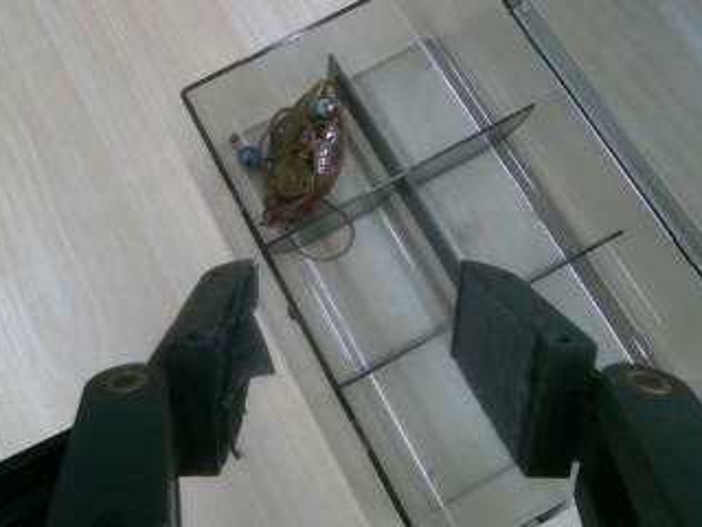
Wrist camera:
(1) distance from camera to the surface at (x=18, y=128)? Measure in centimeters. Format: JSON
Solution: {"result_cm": 21.3}
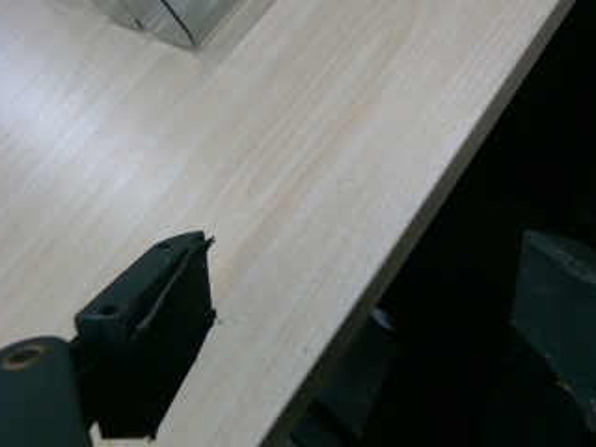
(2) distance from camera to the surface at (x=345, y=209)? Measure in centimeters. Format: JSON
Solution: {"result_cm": 15.2}
